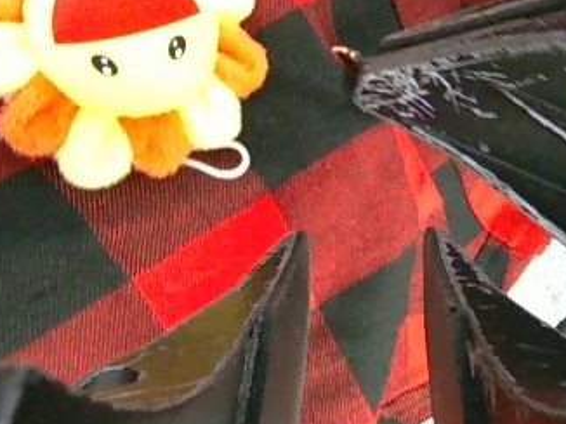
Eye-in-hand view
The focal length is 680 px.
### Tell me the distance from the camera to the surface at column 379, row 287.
20.7 centimeters

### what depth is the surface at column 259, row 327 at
9.5 centimeters

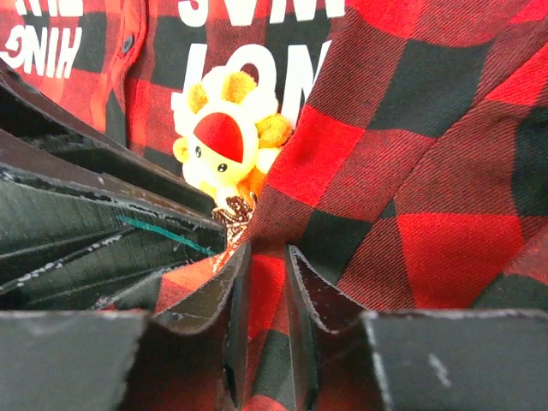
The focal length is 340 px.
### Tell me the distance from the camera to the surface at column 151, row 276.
11.8 centimeters

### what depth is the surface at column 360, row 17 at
12.2 centimeters

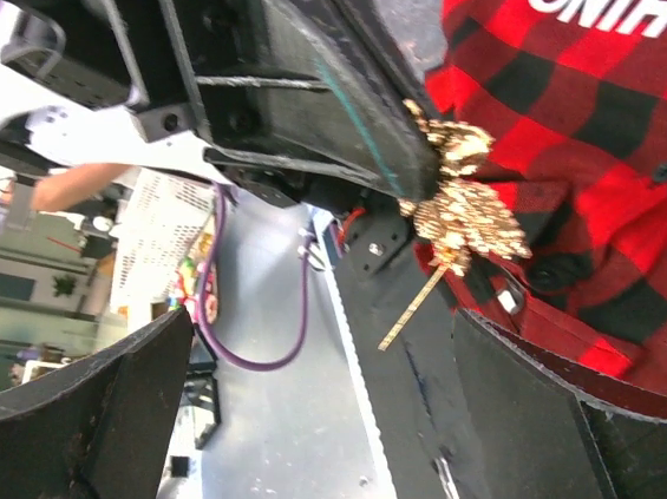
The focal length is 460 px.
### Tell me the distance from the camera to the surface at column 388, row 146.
10.6 centimeters

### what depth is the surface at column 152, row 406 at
11.4 centimeters

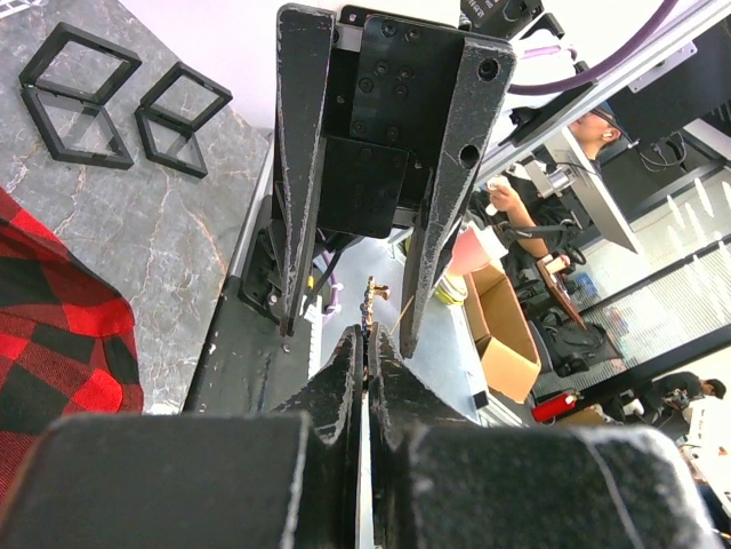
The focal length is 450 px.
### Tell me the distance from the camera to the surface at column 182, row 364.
35.4 centimeters

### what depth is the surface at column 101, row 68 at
47.0 centimeters

